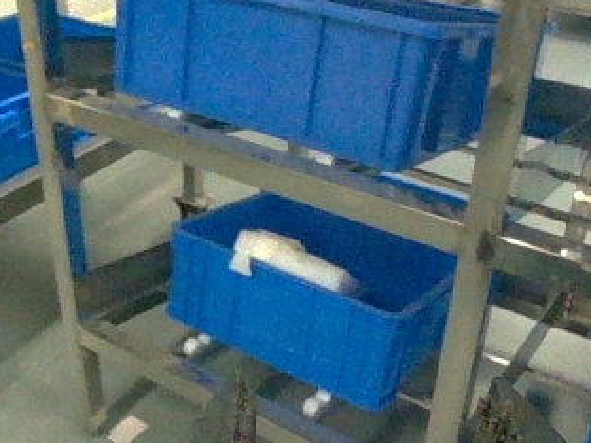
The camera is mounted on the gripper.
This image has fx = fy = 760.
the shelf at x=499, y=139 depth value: 28.8 inches
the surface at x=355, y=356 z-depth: 43.5 inches
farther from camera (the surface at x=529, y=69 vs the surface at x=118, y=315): the surface at x=118, y=315
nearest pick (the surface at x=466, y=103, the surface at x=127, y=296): the surface at x=466, y=103
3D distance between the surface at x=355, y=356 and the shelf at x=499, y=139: 18.8 inches
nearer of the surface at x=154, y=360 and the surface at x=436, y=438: the surface at x=436, y=438
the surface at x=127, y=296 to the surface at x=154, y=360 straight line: 8.0 inches
